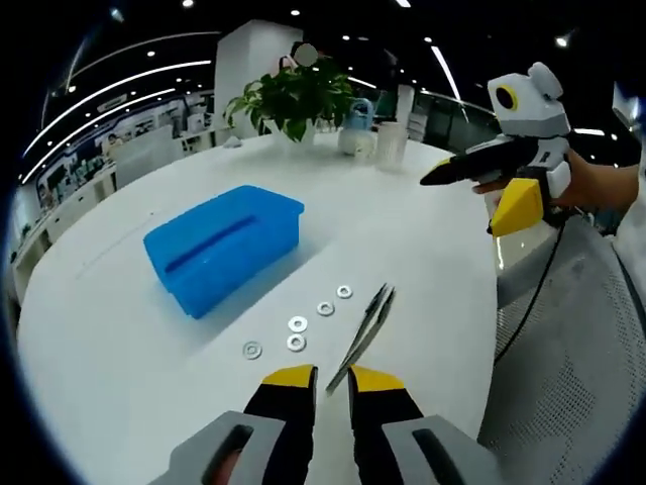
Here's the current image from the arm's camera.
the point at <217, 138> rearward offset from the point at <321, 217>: 192.5 cm.
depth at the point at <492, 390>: 13.3 cm.
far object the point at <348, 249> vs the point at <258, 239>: The point at <348, 249>.
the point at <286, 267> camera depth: 23.4 cm.
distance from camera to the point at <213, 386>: 12.6 cm.
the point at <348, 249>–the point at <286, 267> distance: 8.1 cm.
